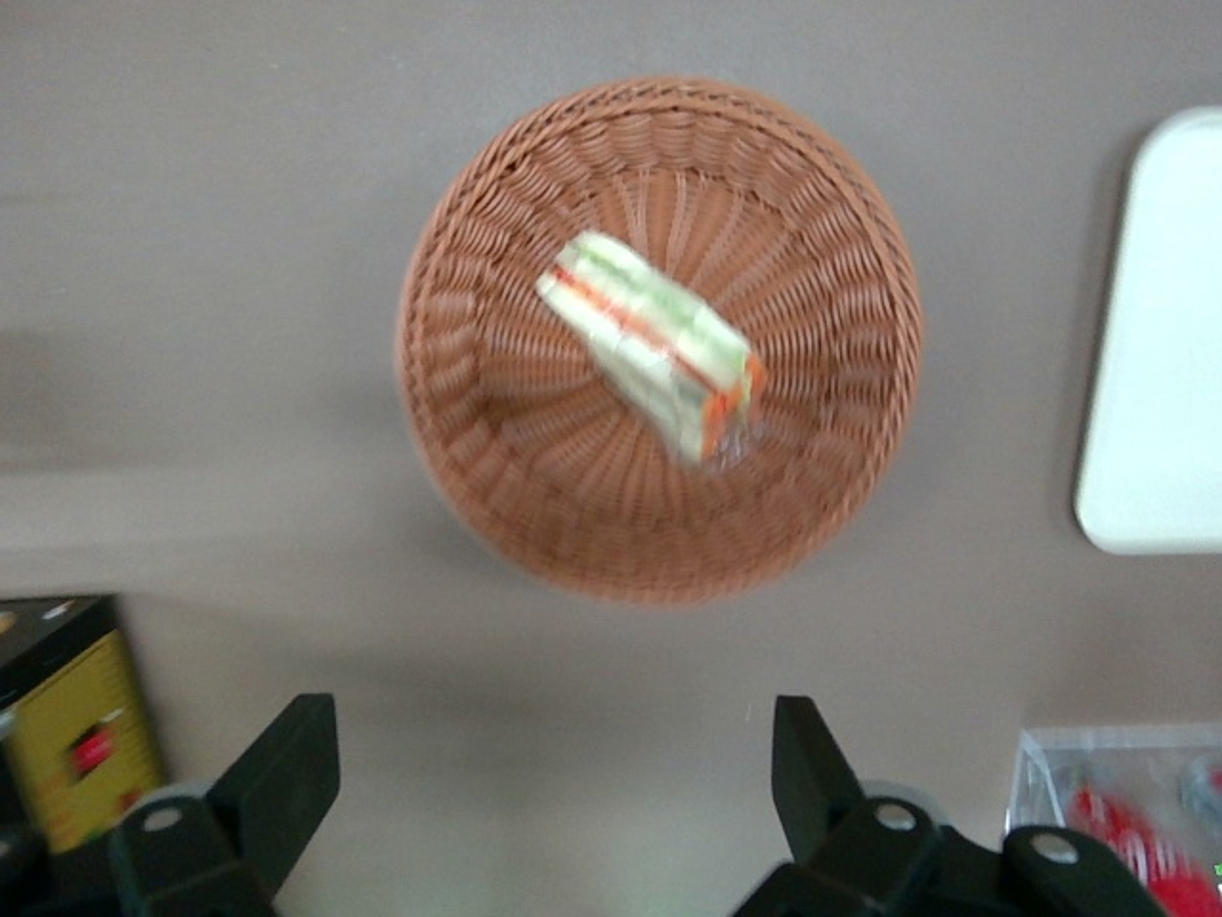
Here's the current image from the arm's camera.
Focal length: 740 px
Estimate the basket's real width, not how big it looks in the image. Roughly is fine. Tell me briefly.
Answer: Somewhere near 288 millimetres.
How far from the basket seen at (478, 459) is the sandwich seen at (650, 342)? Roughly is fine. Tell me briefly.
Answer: approx 145 millimetres
